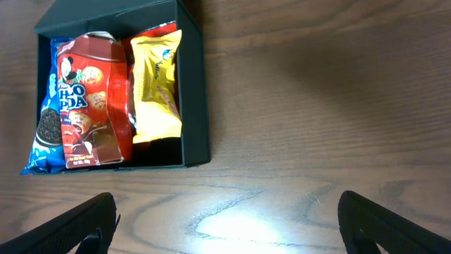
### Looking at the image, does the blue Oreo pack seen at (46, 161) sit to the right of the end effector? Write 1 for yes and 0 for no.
0

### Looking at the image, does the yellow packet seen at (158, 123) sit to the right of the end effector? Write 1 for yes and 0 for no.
0

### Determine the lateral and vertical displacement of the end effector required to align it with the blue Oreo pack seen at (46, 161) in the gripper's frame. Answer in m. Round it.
It's 0.20 meters to the left and 0.07 meters down in the gripper's frame.

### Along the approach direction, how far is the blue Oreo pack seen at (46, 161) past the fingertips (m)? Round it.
I'd say 0.14 meters.

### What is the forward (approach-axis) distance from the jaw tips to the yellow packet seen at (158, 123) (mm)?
Approx. 132 millimeters.

